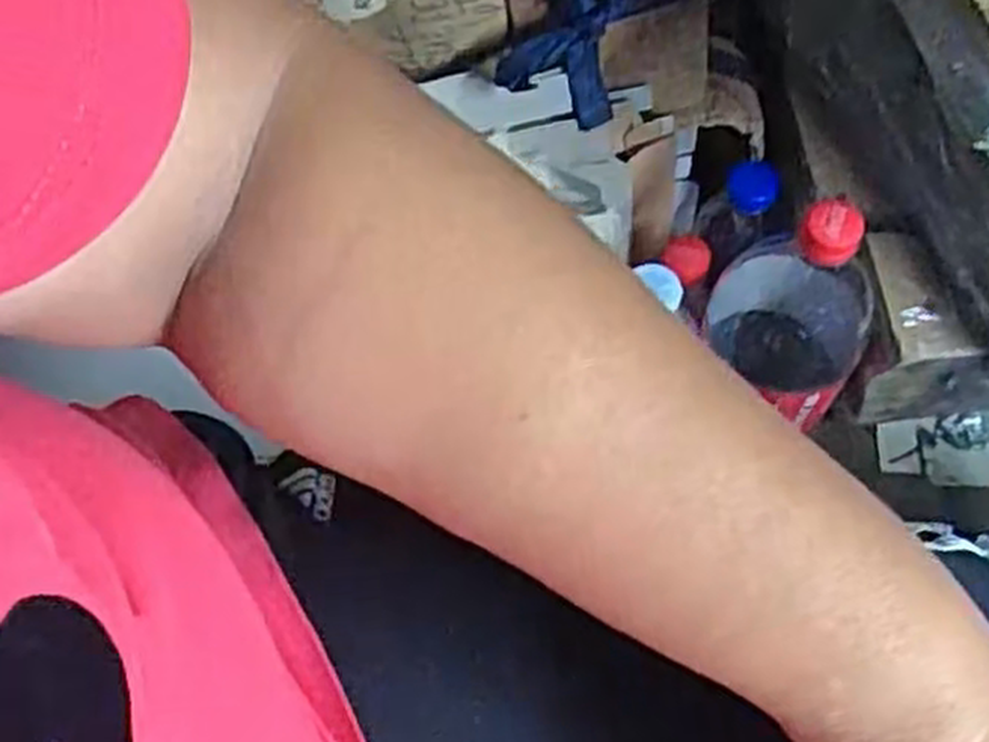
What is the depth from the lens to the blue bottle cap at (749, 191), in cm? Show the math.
Edges: (752, 160), (752, 216)
Actual size parallel to the image plane ≈ 3.5 cm
Apparent size = 216 - 160 = 56 px
Focal length ≈ 1050 px
Distance = focal length * actual size / apparent size = 1050 * 3.5 / 56 = 65.6 cm
